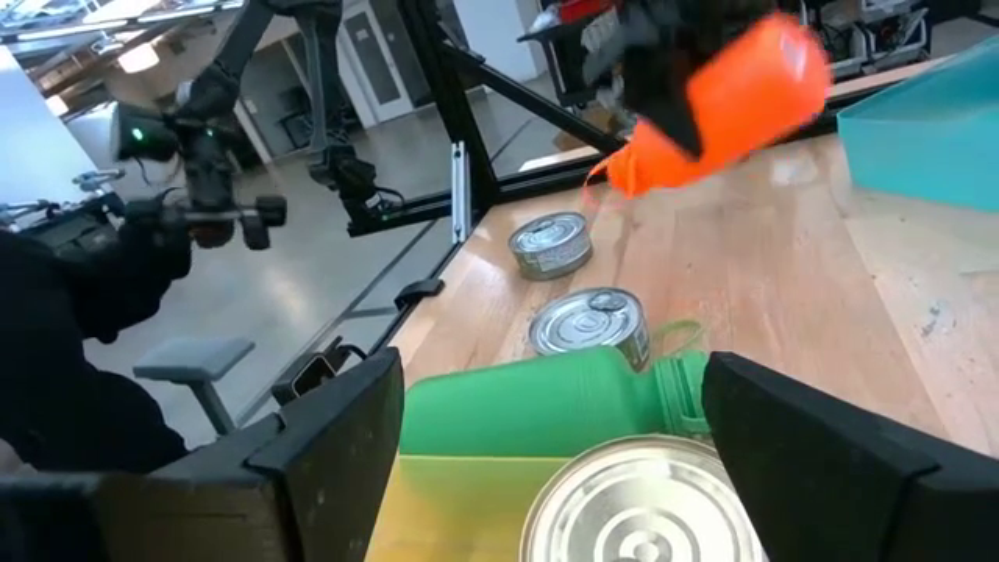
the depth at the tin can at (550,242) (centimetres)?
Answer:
Approximately 50.3 centimetres.
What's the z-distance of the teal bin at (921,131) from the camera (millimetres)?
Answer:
Approximately 380 millimetres.
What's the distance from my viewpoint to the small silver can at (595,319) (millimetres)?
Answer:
Approximately 371 millimetres.
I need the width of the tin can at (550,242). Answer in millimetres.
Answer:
Approximately 76 millimetres.
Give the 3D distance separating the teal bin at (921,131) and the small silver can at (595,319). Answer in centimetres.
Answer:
Approximately 29.0 centimetres.
